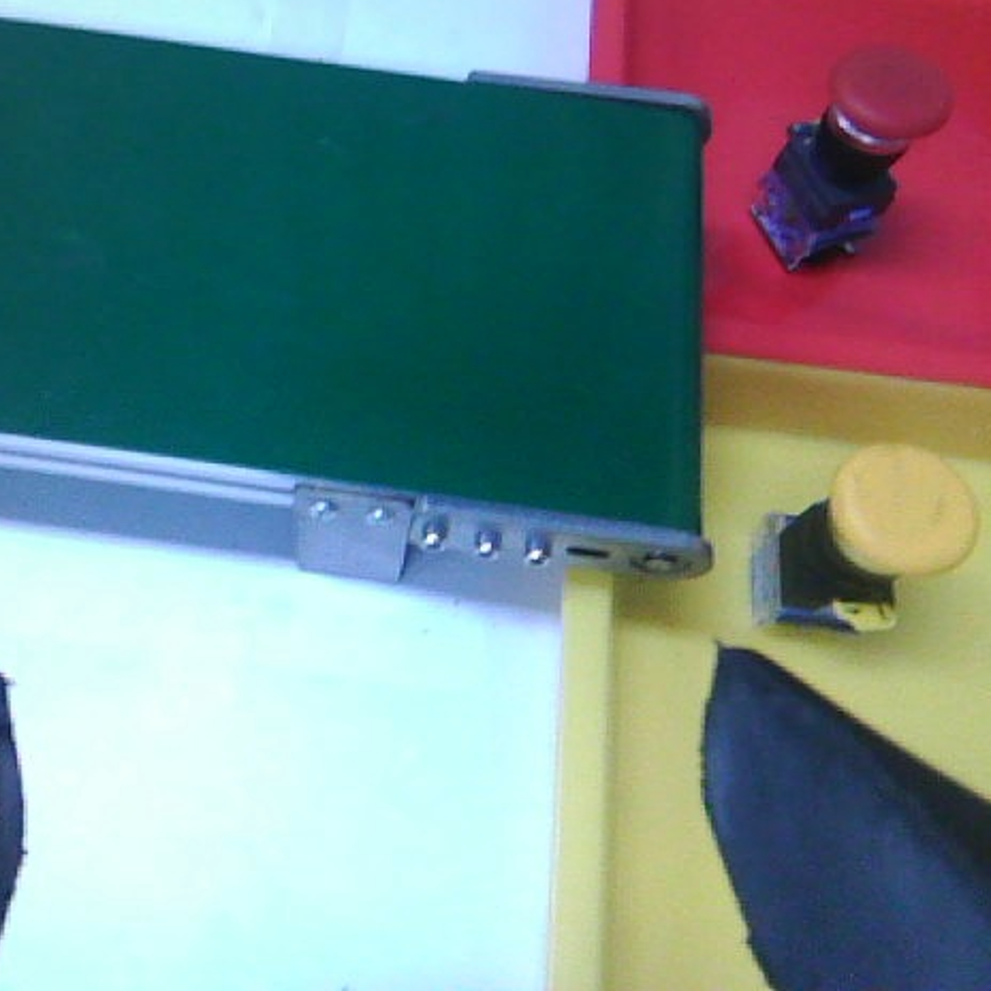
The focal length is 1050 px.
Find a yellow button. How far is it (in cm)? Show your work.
Position in the image: (902, 511)
Edge pixels: (829, 510), (977, 510)
Size in the image = 977 - 829 = 148 px
Actual size: about 3.8 cm
Distance = focal length * actual size / size in the image = 1050 * 3.8 / 148 = 27.0 cm
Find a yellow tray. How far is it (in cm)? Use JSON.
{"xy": [949, 682], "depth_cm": 33.8}
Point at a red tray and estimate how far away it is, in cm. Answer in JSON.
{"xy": [940, 295], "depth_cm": 39.7}
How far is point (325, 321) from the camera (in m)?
0.304
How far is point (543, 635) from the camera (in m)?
0.340
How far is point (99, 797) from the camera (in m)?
0.314
